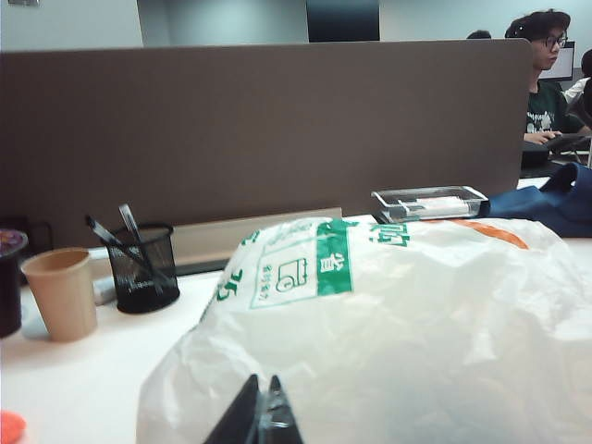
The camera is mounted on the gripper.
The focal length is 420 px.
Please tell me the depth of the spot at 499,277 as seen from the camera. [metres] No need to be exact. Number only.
0.24
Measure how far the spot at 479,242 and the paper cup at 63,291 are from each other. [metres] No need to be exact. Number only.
0.44
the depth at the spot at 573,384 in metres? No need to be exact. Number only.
0.20
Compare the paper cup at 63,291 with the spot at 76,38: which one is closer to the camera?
paper cup at 63,291
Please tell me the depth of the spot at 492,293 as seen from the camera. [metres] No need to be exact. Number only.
0.23
